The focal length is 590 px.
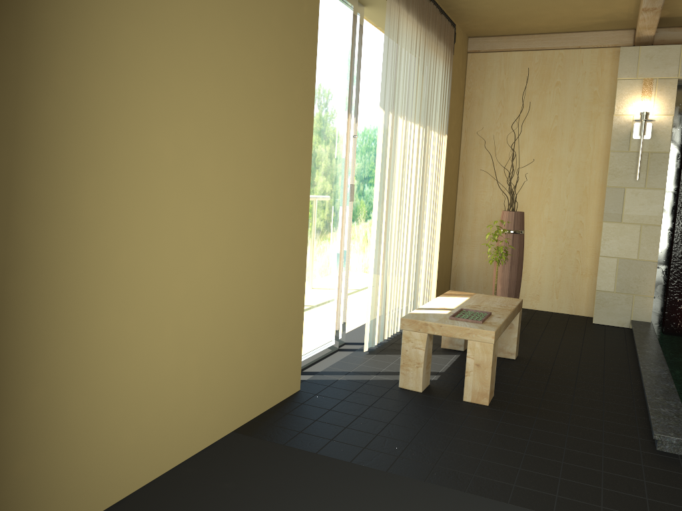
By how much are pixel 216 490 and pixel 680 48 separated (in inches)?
195

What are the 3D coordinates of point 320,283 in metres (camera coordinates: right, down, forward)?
(-0.13, 0.23, 3.69)

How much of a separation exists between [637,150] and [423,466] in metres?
3.88

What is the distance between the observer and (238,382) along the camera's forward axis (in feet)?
8.59

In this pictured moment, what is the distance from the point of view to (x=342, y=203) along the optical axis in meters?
3.87

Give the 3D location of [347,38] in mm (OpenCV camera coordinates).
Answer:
(40, -1310, 3723)

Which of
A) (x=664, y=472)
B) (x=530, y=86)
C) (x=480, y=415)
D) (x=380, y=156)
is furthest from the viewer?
(x=530, y=86)

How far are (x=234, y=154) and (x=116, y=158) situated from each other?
639 mm

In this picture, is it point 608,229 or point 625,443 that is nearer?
point 625,443

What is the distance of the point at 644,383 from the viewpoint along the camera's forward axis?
338cm

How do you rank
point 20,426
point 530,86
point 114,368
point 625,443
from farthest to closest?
point 530,86, point 625,443, point 114,368, point 20,426

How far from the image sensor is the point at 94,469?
189 cm

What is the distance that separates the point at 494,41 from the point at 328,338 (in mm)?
3619

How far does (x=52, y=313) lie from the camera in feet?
5.55

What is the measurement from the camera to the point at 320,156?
3.53 m

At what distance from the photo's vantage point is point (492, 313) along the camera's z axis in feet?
11.5

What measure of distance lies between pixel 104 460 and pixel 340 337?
2332mm

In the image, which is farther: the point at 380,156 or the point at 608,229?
the point at 608,229

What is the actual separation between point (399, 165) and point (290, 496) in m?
2.65

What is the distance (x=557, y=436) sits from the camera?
276cm

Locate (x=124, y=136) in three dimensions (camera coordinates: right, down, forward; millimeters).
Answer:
(-687, -352, 1878)

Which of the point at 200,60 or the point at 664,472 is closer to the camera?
the point at 200,60

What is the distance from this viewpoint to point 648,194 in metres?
5.06
